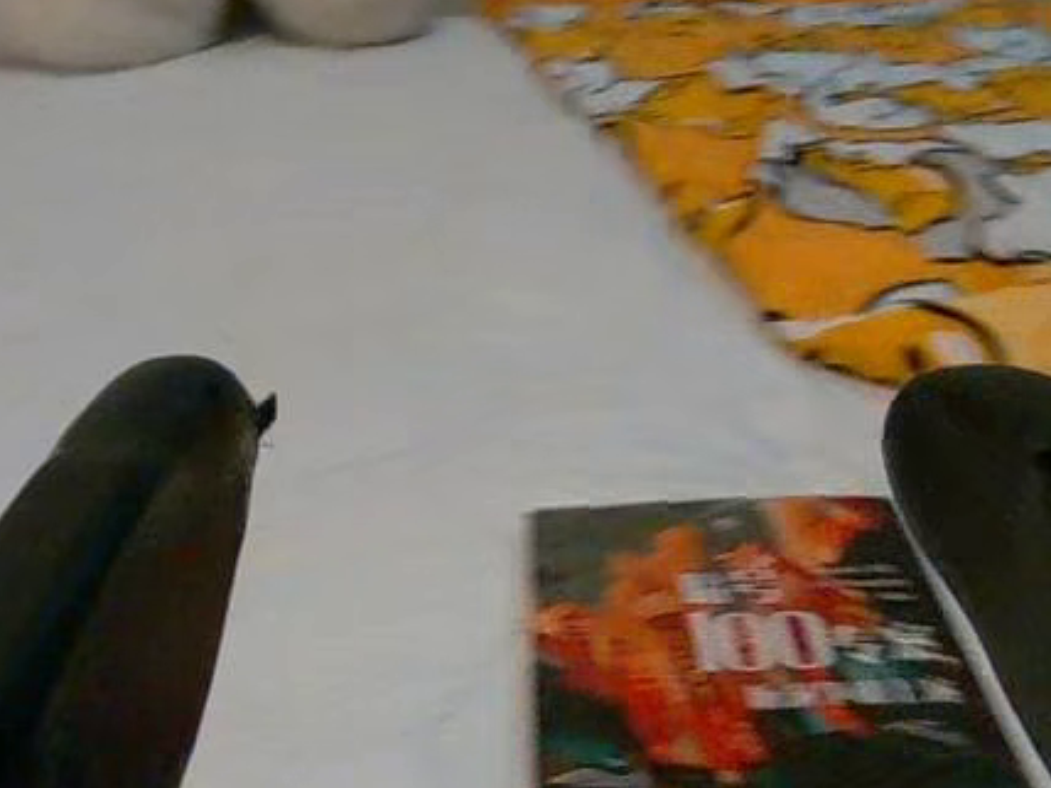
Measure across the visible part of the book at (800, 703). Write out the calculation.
Physical span ≈ 13.2 cm
Edges: (536, 703), (985, 703)
Span in the image = 985 - 536 = 449 px
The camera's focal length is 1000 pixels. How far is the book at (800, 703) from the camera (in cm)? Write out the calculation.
Distance = focal length * physical span / span in the image = 1000 * 13.2 / 449 = 29.4 cm
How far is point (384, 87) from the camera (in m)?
0.877
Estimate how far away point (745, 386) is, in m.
0.467
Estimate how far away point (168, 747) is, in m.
0.077
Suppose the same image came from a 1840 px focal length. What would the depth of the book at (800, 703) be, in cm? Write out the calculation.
Distance = focal length * physical span / span in the image = 1840 * 13.2 / 449 = 54.1 cm
